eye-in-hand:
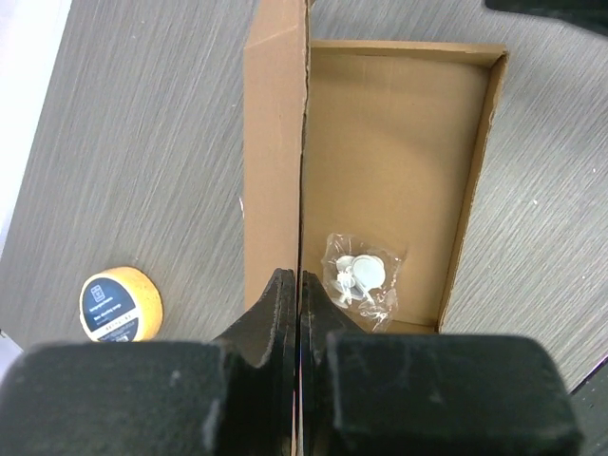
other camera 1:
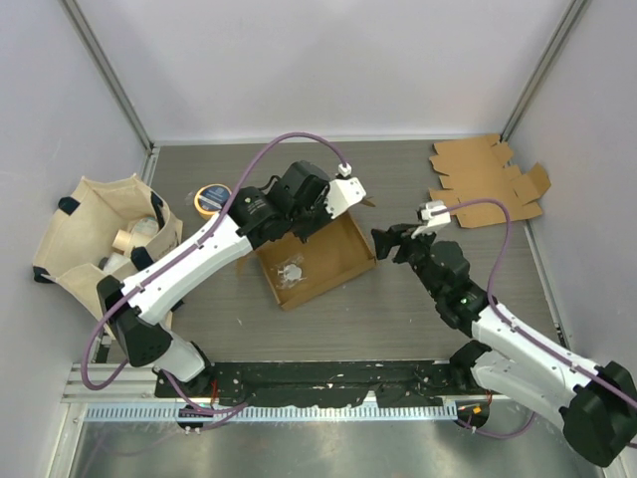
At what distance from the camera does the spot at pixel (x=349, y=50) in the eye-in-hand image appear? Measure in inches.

Roughly 12 in

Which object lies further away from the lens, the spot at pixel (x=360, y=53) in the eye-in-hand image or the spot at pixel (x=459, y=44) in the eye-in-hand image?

The spot at pixel (x=360, y=53) in the eye-in-hand image

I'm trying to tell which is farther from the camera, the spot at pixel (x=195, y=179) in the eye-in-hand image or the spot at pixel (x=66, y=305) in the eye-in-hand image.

The spot at pixel (x=66, y=305) in the eye-in-hand image

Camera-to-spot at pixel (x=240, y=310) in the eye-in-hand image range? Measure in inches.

Roughly 18 in

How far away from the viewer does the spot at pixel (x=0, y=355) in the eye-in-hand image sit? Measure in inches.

Roughly 25 in

